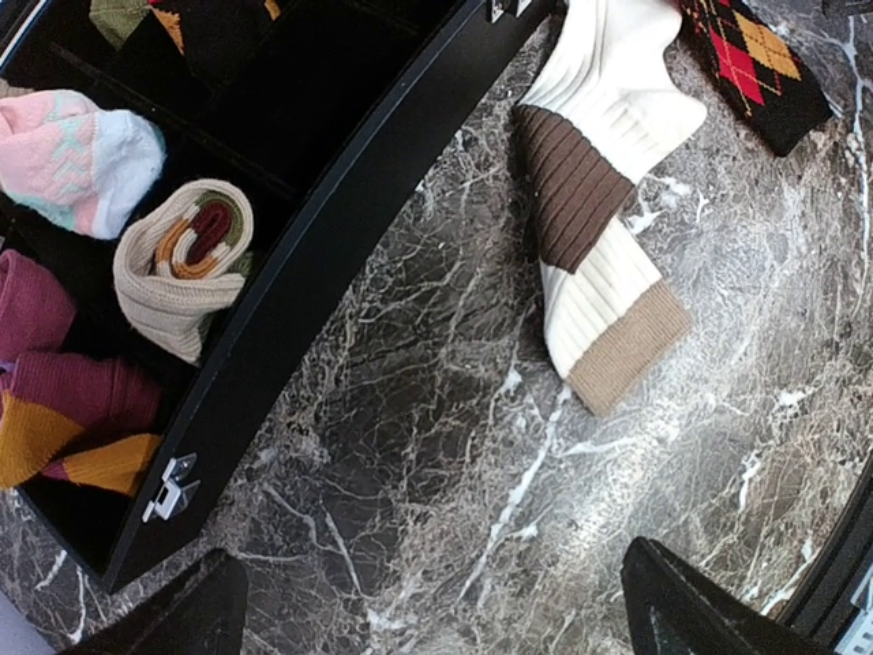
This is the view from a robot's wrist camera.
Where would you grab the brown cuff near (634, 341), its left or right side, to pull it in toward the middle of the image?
Left.
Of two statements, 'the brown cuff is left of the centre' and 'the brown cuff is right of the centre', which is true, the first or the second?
The second.
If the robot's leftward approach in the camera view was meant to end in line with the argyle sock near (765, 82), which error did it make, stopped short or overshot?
Overshot.
